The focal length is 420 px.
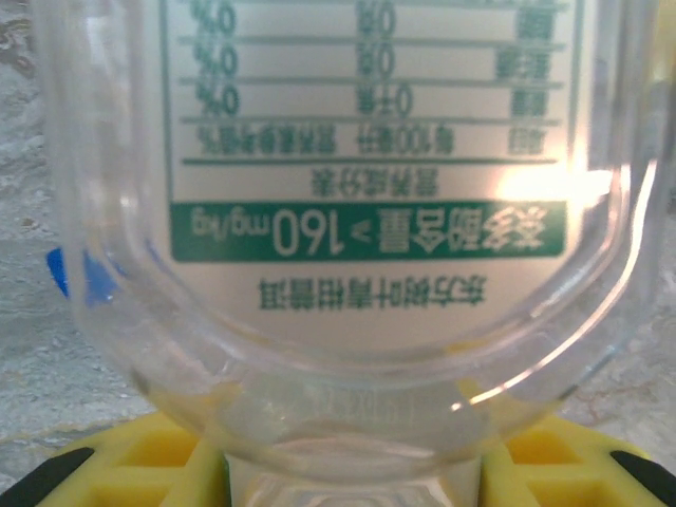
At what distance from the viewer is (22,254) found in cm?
22.9

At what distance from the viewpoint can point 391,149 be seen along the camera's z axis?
2.26 inches

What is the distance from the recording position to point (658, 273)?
1.076 ft

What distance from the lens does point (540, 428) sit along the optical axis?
6.9 centimetres

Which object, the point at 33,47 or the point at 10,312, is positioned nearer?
the point at 10,312

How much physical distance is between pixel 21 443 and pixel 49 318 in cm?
6.1

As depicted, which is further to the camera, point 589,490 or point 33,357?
point 33,357

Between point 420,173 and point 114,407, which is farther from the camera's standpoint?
point 114,407

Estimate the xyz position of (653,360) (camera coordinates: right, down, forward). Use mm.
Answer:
(226, 78, 299)

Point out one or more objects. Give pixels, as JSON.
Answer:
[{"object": "clear bottle", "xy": [369, 212]}]

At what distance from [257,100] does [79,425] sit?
223 mm

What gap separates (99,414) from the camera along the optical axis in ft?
0.692

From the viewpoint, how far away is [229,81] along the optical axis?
54 millimetres

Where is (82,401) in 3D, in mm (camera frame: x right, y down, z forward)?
(-134, 76, 211)

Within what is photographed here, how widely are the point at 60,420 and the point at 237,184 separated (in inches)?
8.59

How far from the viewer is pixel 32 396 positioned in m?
0.207

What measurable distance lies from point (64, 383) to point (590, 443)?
0.238 metres

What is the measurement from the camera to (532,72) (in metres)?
0.054
